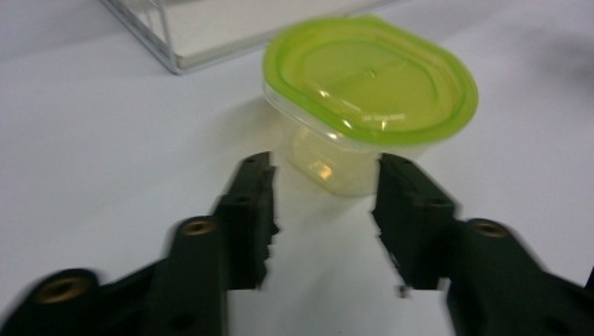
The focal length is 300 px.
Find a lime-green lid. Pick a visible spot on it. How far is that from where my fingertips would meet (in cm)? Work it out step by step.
Where the fingertips would meet: at (324, 185), depth ≈ 11.2 cm
Lime-green lid: at (363, 74), depth ≈ 15.0 cm
Ahead = object depth - fingertip depth = 15.0 - 11.2 = 3.8 cm
Right of the fingertips ≈ 2.3 cm
Down from the fingertips ≈ -5.3 cm
Straight-line distance = √(ahead² + right² + down²) = √(3.8² + 2.3² + (-5.3)²) = 6.9 cm
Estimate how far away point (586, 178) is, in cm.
20.6
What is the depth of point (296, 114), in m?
0.130
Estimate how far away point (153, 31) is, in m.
0.231
